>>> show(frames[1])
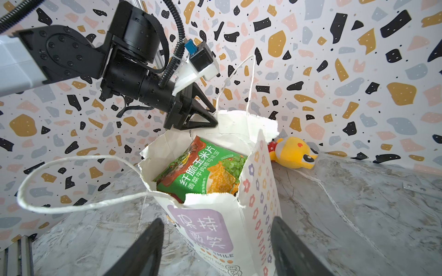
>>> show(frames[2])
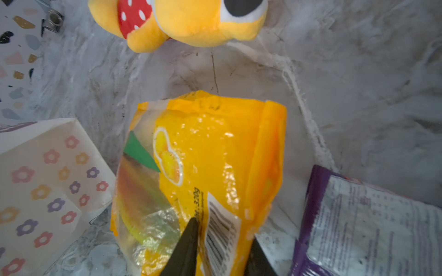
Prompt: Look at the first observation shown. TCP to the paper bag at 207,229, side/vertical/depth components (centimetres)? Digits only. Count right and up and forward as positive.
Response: -0.9, -6.4, 4.1

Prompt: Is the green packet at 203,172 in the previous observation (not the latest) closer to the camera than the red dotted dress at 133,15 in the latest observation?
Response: No

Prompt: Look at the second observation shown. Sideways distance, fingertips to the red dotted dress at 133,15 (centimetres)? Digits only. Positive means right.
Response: -9.3

